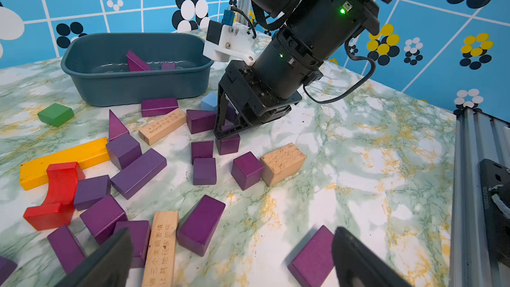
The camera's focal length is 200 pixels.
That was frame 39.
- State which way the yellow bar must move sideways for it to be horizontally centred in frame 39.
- Right
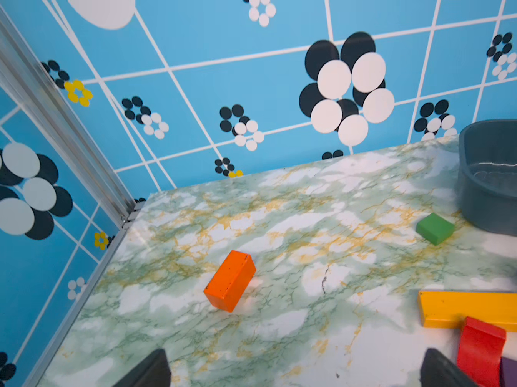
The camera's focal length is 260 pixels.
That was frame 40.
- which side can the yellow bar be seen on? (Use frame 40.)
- Right
